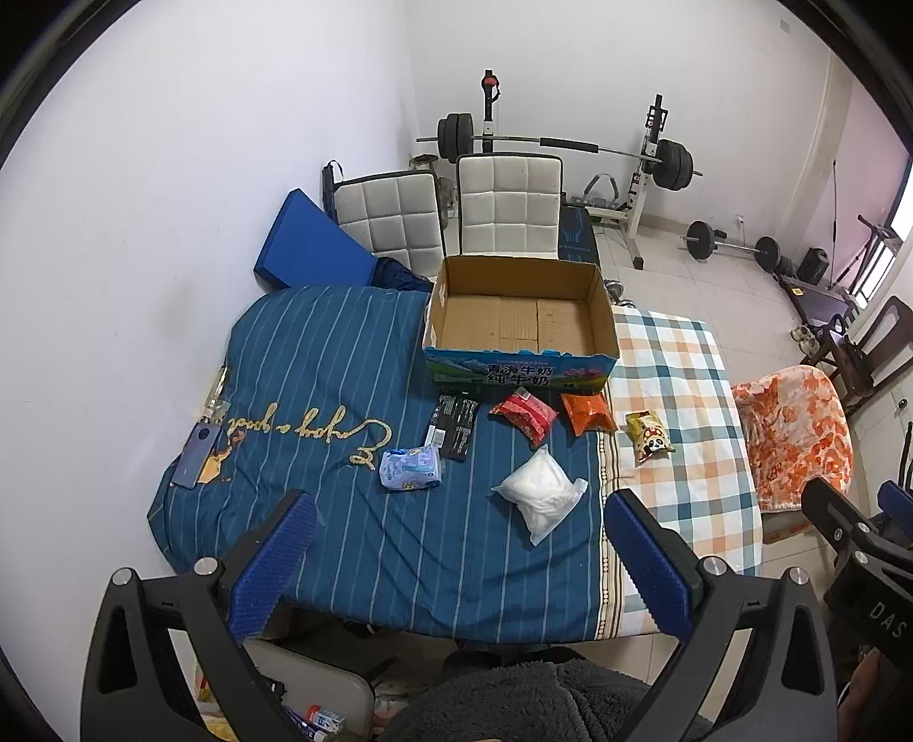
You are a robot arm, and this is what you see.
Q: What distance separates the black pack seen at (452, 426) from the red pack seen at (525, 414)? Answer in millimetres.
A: 125 mm
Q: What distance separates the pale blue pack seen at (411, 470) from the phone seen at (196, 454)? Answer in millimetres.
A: 469 mm
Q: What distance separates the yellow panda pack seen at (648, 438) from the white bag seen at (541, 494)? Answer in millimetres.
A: 227 mm
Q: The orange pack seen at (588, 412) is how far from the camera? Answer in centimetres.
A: 55.5 cm
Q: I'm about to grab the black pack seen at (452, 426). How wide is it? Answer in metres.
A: 0.072 m
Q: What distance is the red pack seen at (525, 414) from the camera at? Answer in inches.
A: 22.9 in
